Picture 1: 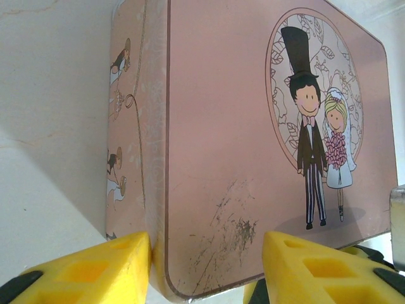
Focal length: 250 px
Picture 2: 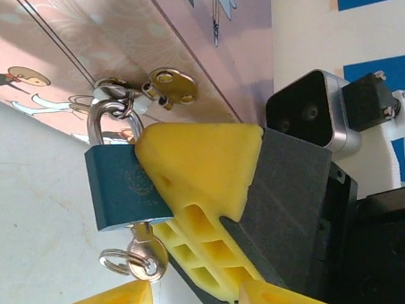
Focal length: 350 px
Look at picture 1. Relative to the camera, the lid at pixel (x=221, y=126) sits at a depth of 11.4 centimeters.
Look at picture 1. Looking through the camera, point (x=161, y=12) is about 10.2 centimeters away.
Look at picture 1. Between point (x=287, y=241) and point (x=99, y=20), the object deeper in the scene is point (x=99, y=20).
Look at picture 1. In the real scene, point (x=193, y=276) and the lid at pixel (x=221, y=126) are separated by 6.4 centimeters, point to point.
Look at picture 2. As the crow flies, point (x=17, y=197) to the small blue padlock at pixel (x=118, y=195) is 6.5 centimeters.
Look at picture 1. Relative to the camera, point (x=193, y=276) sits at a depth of 9.7 centimeters.
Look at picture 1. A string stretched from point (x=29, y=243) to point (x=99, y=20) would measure 14.7 centimeters.
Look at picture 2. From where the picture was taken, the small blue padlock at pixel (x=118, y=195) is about 10.5 centimeters away.
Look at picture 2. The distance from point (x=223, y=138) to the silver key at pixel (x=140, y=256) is 4.4 centimeters.
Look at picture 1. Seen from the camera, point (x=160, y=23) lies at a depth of 10.2 centimeters.
